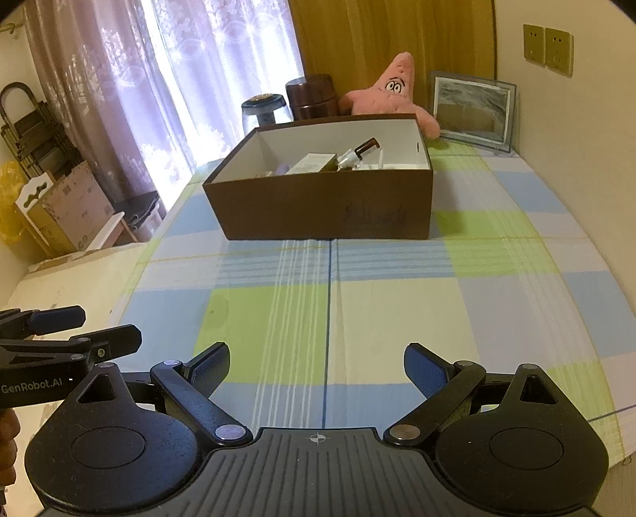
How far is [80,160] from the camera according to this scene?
5.150ft

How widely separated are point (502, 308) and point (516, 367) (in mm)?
82

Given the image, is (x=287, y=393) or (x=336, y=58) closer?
(x=287, y=393)

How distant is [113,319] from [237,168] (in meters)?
0.36

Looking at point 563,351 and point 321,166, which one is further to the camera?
point 321,166

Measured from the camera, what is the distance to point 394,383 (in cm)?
29.3

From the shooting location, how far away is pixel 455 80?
0.55 meters

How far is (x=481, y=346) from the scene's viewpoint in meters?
0.30

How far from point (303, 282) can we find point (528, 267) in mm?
333

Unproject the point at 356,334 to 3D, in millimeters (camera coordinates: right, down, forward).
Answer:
(46, 69, 345)

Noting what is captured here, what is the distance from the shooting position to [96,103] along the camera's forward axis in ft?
4.15

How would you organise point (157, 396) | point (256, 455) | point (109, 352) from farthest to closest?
point (109, 352) > point (157, 396) > point (256, 455)

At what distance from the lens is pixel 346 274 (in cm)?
41.1

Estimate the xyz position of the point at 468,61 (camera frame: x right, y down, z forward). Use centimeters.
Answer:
(38.3, -54.3, 53.5)

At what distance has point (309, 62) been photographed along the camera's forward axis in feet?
1.93

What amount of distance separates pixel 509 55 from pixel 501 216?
45.0cm

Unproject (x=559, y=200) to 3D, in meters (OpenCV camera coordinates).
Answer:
(0.485, -0.151, 0.435)

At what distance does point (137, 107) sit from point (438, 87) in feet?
5.50

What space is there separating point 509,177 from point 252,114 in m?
0.58

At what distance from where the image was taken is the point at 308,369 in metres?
0.32

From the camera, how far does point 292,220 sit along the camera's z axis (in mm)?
449

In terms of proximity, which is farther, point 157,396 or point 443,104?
point 443,104

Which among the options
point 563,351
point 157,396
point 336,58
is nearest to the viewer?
point 157,396
